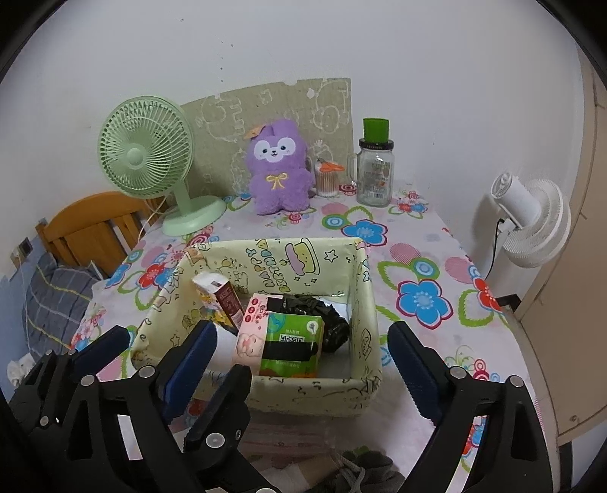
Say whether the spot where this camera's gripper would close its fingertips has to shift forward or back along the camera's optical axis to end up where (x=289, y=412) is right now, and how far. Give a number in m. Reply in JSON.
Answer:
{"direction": "forward", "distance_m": 0.037}

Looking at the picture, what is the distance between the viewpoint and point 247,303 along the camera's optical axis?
29.2 cm

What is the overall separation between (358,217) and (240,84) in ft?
1.388

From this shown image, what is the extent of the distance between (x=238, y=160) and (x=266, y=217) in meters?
0.204

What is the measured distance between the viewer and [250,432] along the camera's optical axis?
0.170 meters

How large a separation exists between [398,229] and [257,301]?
29.2 cm

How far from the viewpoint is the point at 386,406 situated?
0.185 m

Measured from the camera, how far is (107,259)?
73.4 centimetres

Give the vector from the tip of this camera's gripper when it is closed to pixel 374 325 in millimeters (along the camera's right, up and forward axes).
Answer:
(50, -10, 24)

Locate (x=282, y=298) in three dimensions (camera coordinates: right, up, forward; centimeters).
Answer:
(-2.1, -4.2, 25.2)

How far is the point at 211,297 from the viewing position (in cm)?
22.5

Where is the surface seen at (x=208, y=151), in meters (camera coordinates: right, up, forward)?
(-0.247, 0.286, 0.538)

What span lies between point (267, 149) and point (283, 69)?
213 mm

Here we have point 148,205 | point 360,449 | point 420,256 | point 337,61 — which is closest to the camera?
point 360,449

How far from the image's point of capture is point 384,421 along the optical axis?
0.174 metres

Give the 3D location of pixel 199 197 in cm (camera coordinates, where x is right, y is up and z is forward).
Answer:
(-27.5, 16.8, 57.3)

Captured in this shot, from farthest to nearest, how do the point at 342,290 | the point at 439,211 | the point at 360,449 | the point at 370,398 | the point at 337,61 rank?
the point at 439,211 > the point at 337,61 > the point at 342,290 > the point at 360,449 > the point at 370,398

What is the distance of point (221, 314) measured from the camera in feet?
0.784

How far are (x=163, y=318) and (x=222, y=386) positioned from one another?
144 mm

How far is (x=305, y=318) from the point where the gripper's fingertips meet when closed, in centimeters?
7.9

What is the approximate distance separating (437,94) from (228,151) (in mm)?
571

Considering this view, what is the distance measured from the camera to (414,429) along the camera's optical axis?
160 mm

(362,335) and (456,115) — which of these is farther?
(456,115)

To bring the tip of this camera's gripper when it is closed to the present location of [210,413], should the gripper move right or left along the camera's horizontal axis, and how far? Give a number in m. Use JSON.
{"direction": "left", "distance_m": 0.036}

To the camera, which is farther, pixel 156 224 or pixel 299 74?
pixel 156 224

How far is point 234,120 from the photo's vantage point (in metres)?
0.488

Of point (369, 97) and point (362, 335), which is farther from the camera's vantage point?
point (369, 97)
